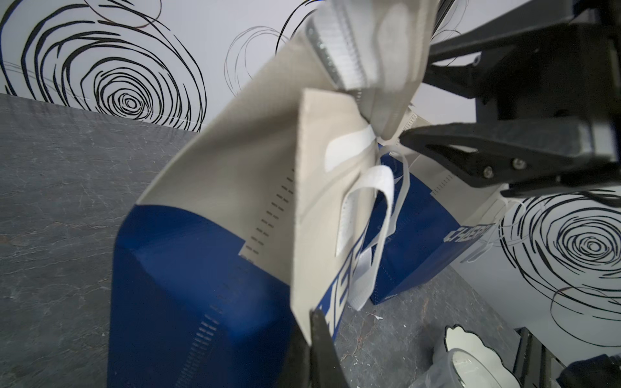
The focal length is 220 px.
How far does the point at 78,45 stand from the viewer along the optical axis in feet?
1.264

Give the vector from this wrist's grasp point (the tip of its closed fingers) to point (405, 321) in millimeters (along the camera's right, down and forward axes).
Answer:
(172, 159, 290)

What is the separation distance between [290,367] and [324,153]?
5.9 cm

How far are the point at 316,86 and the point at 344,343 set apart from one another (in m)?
0.327

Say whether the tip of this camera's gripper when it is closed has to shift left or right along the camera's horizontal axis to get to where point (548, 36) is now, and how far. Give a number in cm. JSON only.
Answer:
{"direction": "right", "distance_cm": 13.1}

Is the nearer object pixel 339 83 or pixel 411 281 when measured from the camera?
pixel 339 83

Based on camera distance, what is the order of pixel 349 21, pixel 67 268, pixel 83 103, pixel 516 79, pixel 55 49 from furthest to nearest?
pixel 83 103
pixel 55 49
pixel 67 268
pixel 516 79
pixel 349 21

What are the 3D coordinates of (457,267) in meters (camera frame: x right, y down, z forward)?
(0.466, 0.208, 0.677)

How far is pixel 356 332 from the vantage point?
0.321m

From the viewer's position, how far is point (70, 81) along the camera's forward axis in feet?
1.320

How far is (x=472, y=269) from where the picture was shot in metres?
0.649

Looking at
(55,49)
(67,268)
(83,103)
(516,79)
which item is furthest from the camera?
(83,103)

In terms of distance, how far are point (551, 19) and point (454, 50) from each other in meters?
0.043

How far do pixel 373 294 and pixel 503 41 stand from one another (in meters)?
0.355

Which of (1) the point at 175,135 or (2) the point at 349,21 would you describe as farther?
(1) the point at 175,135

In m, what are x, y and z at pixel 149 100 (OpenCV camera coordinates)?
(-0.355, -0.201, 0.483)

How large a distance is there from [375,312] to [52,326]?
38.9 cm

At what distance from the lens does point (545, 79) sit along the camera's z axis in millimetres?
126

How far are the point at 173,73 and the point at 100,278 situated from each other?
0.430 metres

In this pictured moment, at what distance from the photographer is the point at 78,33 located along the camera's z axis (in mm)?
378

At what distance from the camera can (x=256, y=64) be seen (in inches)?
22.06

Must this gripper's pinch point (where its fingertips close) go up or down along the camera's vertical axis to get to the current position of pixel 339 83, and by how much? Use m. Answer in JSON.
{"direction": "up", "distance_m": 0.081}

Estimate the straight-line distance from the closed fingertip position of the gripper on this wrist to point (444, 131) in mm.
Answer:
118

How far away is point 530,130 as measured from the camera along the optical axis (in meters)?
0.109

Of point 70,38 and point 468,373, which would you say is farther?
point 70,38

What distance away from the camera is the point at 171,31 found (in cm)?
44.0

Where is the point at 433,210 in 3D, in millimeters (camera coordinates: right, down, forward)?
(185, 20, 319)
